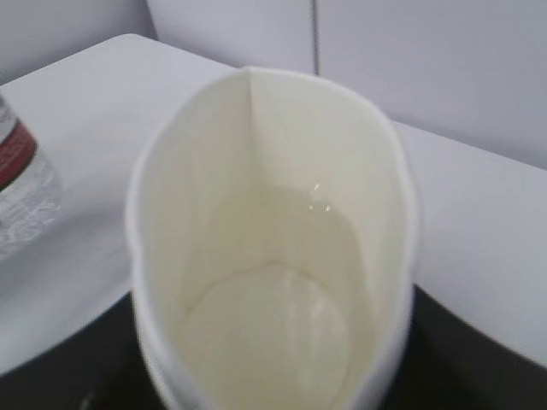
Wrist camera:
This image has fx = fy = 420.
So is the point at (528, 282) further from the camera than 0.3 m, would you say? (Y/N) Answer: N.
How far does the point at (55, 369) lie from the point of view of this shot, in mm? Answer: 68 mm, roughly.
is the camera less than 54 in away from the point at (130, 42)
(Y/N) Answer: Y.
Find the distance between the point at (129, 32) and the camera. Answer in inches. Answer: Estimated at 28.5 in.
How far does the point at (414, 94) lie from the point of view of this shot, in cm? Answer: Approximately 35.9 cm.
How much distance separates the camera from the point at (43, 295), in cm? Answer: It's roughly 29.9 cm from the lens.
